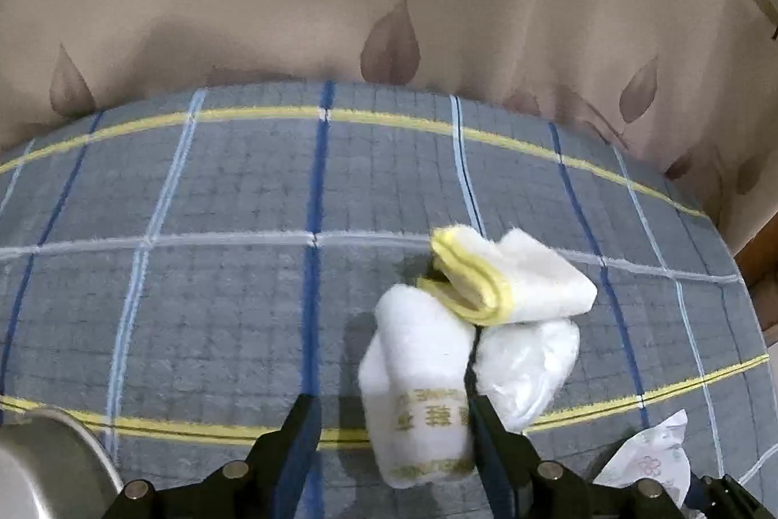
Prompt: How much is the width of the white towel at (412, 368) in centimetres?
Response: 3.9 centimeters

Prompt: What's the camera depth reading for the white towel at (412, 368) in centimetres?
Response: 12.2 centimeters

